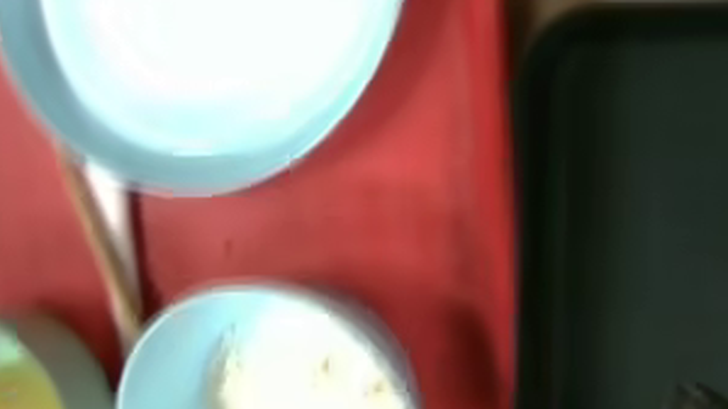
Say the depth of the spot at (427, 322). 12.4 inches
The spot at (646, 242) and the spot at (695, 122): distance? 1.8 inches
distance from the spot at (592, 332) to the spot at (427, 322)? 2.4 inches
Please report the distance between the lens and the spot at (695, 122). 10.7 inches
